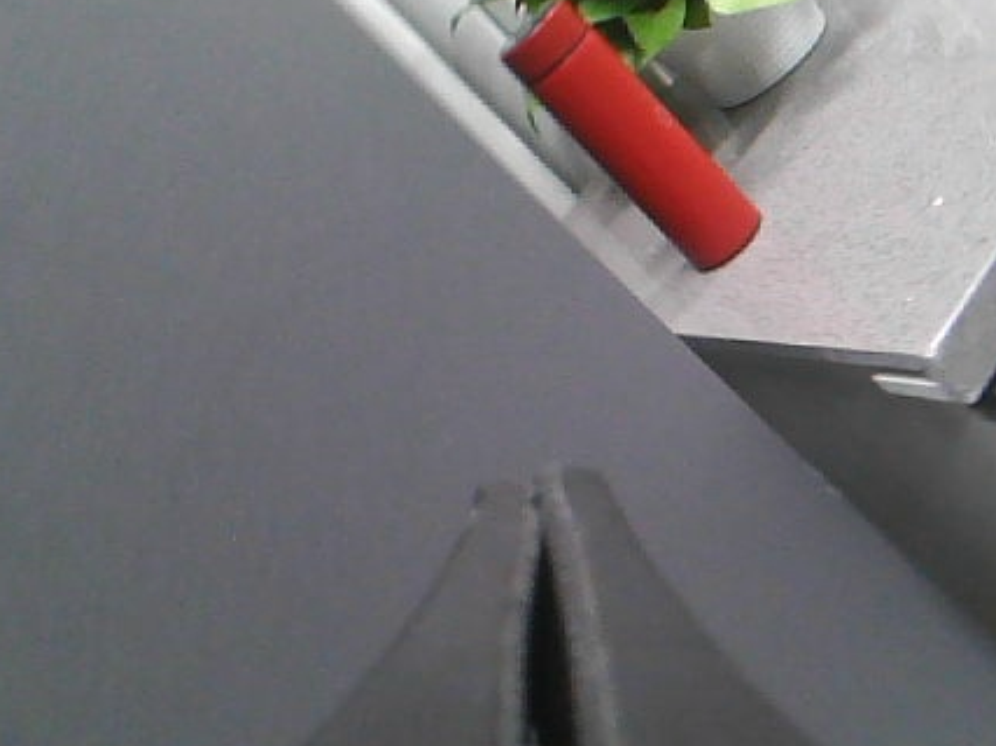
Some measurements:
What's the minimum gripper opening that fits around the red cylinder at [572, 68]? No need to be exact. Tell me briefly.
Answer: 64 millimetres, roughly.
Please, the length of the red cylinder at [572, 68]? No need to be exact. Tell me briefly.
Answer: Estimated 235 millimetres.
